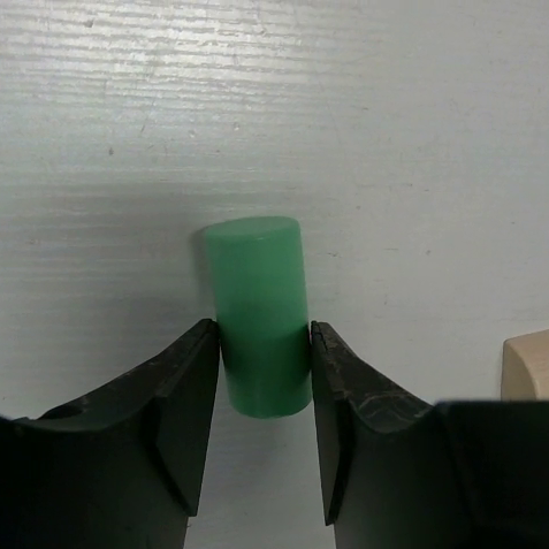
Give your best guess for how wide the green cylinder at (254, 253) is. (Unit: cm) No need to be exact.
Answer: 3 centimeters
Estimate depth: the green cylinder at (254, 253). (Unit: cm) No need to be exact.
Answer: 13 centimeters
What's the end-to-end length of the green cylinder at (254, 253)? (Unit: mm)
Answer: 64 millimeters
